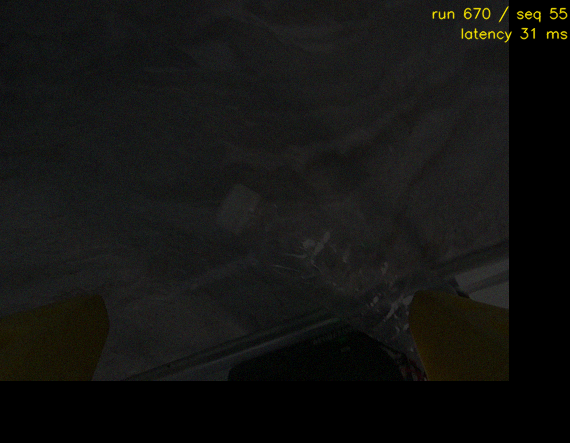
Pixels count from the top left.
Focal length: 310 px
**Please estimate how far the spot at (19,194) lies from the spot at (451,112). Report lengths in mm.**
317

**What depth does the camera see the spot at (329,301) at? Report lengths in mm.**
239

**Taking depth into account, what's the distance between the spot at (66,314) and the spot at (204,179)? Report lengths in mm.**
153

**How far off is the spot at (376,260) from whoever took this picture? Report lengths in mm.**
231

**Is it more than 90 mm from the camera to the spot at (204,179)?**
Yep.

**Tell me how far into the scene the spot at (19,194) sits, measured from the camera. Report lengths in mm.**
233

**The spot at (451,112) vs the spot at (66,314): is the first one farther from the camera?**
Yep.

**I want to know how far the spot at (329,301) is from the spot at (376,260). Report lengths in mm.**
48

